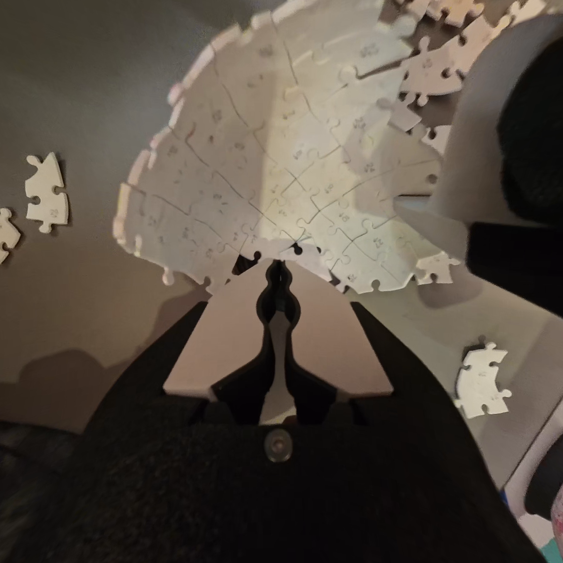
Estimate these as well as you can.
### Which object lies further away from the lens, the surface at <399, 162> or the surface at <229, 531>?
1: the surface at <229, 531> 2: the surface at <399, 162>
2

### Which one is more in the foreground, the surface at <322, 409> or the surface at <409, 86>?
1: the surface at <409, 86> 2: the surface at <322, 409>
2

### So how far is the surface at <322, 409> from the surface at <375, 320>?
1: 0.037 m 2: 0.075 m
1

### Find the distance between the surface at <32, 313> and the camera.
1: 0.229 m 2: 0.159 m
2

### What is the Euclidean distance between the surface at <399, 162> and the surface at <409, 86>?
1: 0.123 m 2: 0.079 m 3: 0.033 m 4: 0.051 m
2

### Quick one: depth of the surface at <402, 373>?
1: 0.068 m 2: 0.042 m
1

